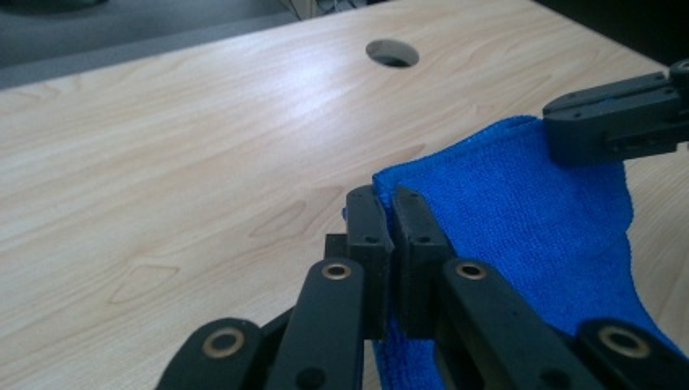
What's the z-distance of the point at (589, 251) from the camera, in m? Round it. Format: JSON Answer: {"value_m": 0.15}
Between the point at (273, 311) and the point at (189, 312), how far is it, in m? Round it. Format: JSON Answer: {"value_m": 0.04}
Estimate depth: the point at (150, 153). In m, please. Round it. Format: JSON Answer: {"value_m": 0.22}
Is the point at (571, 23) in front of the point at (273, 311), as seen from the camera? Format: JSON Answer: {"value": false}
Distance between the point at (589, 251) and the point at (255, 140) please
In m, please. Round it. Format: JSON Answer: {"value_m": 0.19}
Estimate the distance from the camera to the point at (189, 312). In m, please. Round it. Format: JSON Answer: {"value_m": 0.16}
